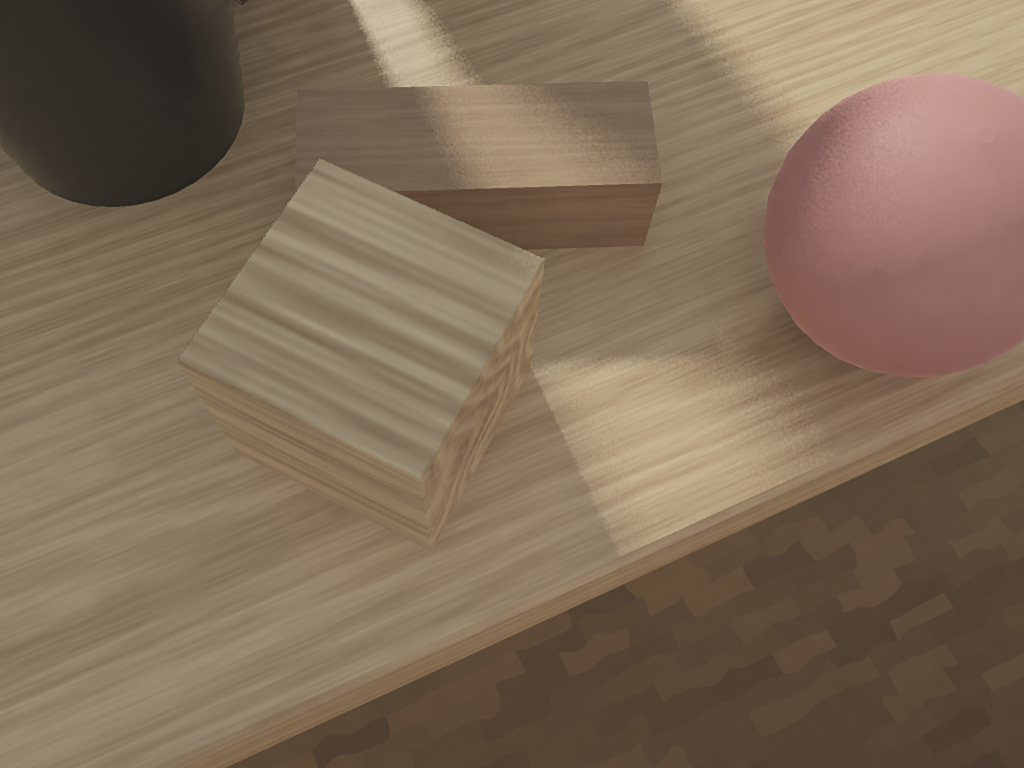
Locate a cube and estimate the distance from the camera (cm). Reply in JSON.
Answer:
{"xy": [370, 350], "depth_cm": 18.8}

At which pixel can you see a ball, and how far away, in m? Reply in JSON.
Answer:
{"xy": [905, 226], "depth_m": 0.195}

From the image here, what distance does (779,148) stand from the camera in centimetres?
27.4

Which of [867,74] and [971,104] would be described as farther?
[867,74]

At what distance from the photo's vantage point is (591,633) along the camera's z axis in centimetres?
106.9

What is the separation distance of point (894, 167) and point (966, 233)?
0.019 metres

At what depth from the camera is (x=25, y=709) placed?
0.685 ft

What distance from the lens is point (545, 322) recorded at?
0.819ft

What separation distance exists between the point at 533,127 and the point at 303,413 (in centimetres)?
9.8

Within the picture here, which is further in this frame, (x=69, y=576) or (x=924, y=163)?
(x=69, y=576)

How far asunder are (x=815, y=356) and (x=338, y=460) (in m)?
0.124

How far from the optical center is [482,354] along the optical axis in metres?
0.189

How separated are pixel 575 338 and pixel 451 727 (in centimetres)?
86.1

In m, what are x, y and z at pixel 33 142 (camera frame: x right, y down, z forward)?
(-0.110, -0.055, 0.229)

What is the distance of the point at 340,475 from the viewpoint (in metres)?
0.204

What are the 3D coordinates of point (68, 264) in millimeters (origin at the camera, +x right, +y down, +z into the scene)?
(-111, -30, 251)

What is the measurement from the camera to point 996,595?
1.101 m

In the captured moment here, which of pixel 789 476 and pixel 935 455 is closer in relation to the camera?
pixel 789 476

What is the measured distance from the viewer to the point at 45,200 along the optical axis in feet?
0.848
